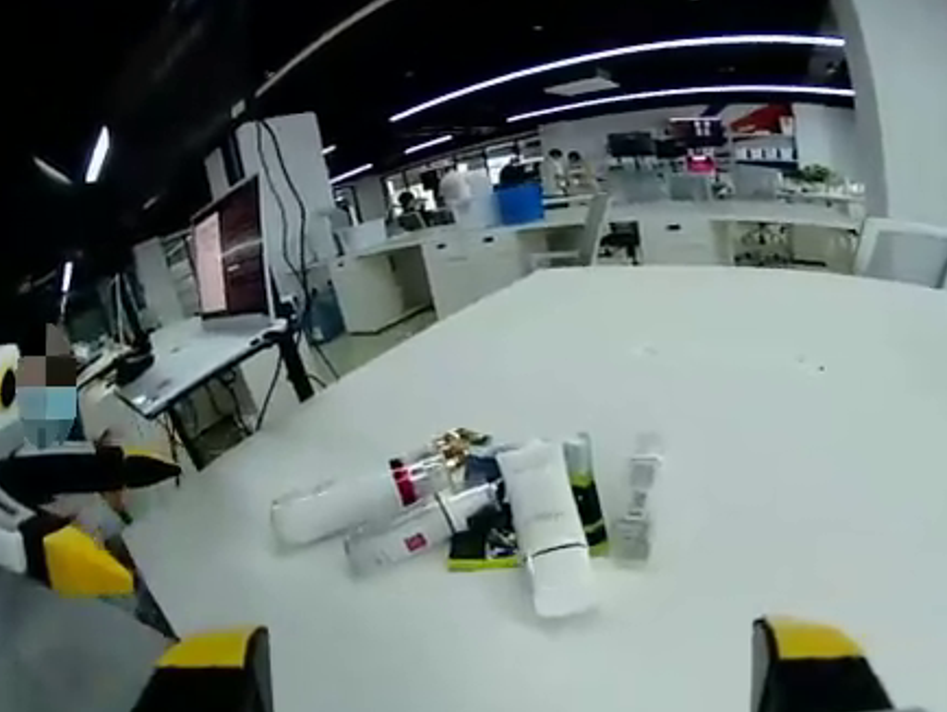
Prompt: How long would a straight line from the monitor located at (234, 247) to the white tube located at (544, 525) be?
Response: 674 millimeters

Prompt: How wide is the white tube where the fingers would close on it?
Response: 42 millimeters

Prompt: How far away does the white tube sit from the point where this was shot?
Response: 298 millimeters

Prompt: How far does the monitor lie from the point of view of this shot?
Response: 615 millimeters

